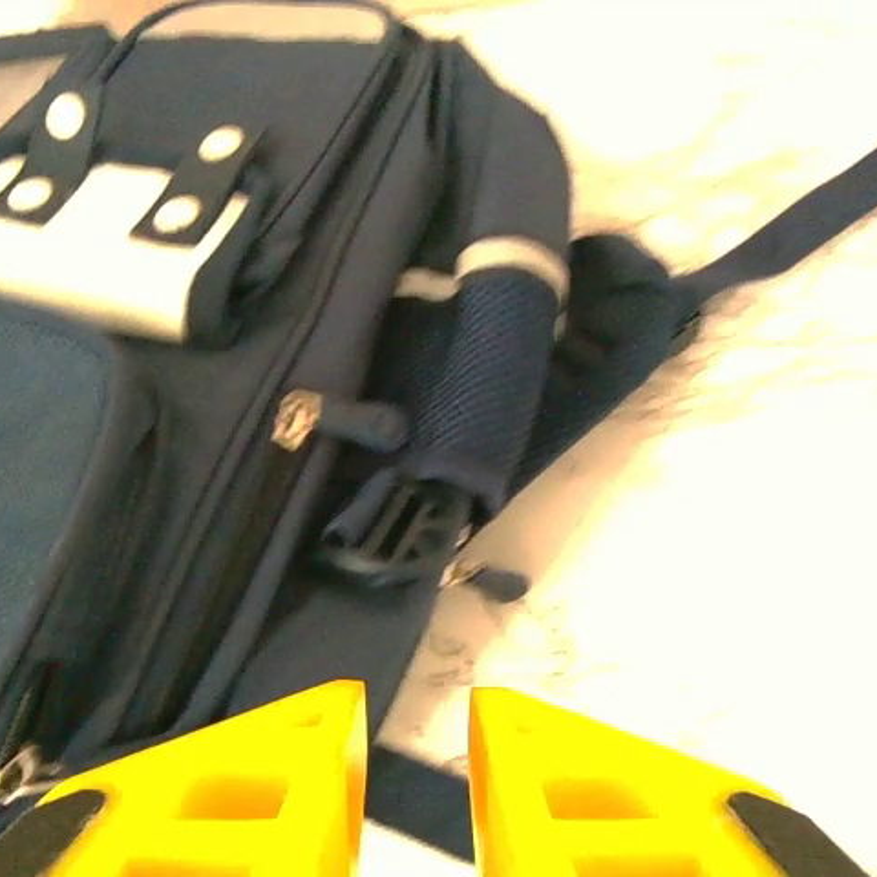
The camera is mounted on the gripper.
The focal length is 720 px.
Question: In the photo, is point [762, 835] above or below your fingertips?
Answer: below

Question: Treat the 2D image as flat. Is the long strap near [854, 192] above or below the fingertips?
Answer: above

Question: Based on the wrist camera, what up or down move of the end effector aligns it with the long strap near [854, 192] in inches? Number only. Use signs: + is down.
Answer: -1.7

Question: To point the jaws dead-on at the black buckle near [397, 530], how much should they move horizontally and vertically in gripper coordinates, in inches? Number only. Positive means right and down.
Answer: -0.3, +1.5

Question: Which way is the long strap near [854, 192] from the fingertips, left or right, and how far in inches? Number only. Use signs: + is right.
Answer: +7.2

